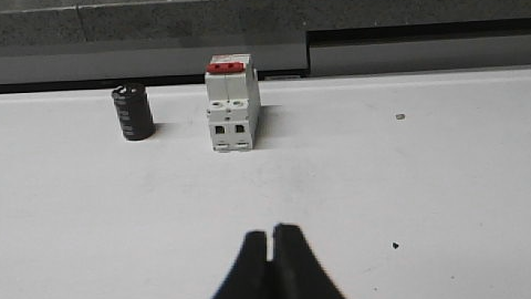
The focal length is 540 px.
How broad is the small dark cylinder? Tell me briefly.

1.1 in wide.

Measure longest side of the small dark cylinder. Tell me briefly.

It's about 2.0 in long.

